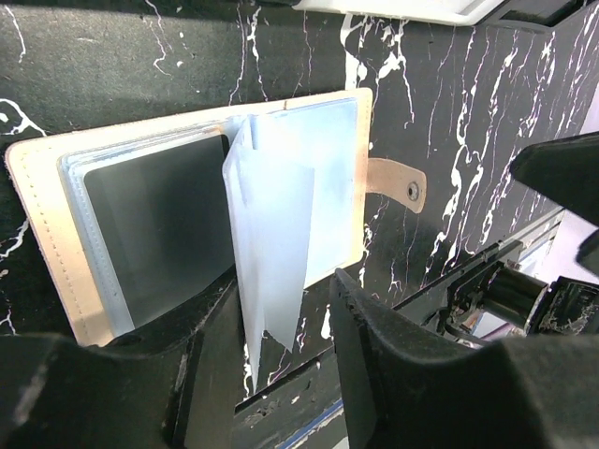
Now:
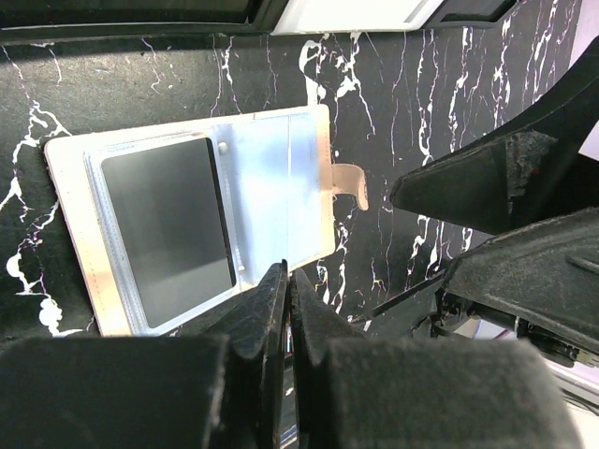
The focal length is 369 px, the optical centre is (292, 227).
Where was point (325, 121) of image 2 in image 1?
[366, 108]
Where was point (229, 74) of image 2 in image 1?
[256, 47]
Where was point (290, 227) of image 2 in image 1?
[314, 236]
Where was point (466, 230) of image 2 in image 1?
[486, 223]
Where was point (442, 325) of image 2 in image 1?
[452, 321]
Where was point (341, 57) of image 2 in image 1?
[388, 27]
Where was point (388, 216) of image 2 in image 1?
[414, 214]
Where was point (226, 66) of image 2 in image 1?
[252, 37]
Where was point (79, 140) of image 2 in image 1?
[54, 144]
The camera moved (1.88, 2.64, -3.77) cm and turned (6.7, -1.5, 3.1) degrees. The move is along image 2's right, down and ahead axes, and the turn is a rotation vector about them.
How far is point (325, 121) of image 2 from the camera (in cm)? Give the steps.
Same point in image 1: (366, 108)
Lens distortion: small
Corrected for the turn = (366, 108) rotated by (-6.7, 1.5, -3.1) degrees = (368, 150)
Parallax in x = 368 - 325 = 43 px
Pixels from centre = 368 - 292 = 76 px
Depth = (focal length * move right - pixels from centre * move ahead) / parallax = (369 * 1.88 - 76 * (-3.77)) / 43 = (693.72 - (-286.52)) / 43 = 980.24 / 43 = 22.8 cm
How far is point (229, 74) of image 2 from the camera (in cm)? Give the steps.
Same point in image 1: (256, 47)
Lens distortion: small
Corrected for the turn = (256, 47) rotated by (-6.7, 1.5, -3.1) degrees = (259, 100)
Parallax in x = 259 - 229 = 30 px
Pixels from centre = 259 - 292 = -33 px
Depth = (focal length * move right - pixels from centre * move ahead) / parallax = (369 * 1.88 - (-33) * (-3.77)) / 30 = (693.72 - 124.41) / 30 = 569.31 / 30 = 19.0 cm
